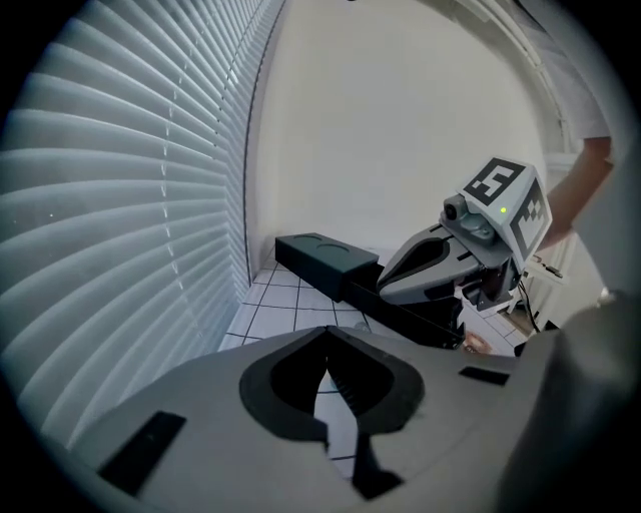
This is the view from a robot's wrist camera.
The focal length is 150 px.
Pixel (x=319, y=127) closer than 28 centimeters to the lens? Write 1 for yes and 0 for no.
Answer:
0
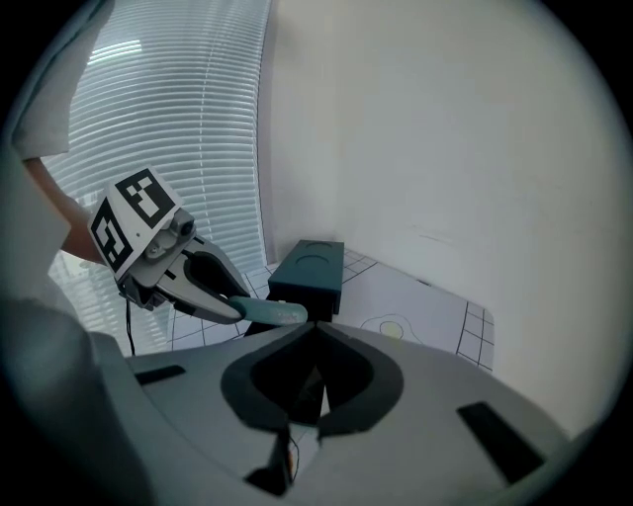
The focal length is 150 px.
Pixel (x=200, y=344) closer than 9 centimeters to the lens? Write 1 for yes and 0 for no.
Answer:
0
